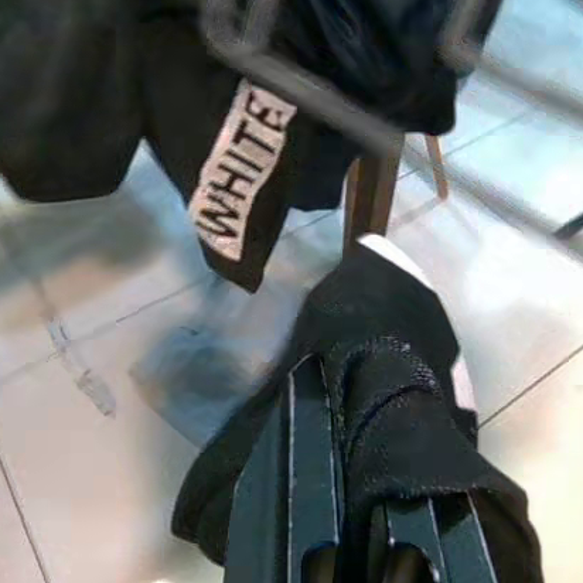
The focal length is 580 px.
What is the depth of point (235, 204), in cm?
50.1
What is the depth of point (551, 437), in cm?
92.3
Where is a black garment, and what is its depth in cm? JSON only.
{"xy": [396, 442], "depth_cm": 7.6}
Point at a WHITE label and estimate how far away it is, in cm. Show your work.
Location: (242, 160)
Edge pixels: (209, 243), (268, 92)
Apparent span = sqrt((268 - 209)**2 + (243 - 92)**2) = 162 px
Physical span ~ 13.9 cm
Distance from the camera = focal length * physical span / apparent span = 580 * 13.9 / 162 = 49.8 cm
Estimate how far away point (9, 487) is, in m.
0.860
